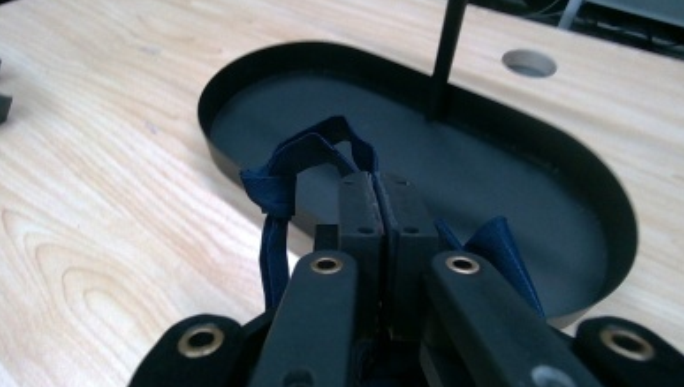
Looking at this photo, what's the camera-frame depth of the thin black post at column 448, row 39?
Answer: 24.6 cm, roughly.
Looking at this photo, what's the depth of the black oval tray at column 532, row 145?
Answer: 26.7 cm, roughly.
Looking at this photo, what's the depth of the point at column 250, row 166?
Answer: 27.2 cm, roughly.
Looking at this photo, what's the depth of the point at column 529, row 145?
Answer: 26.9 cm, roughly.
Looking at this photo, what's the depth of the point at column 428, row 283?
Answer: 7.4 cm, roughly.
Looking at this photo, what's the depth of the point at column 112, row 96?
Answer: 33.2 cm, roughly.
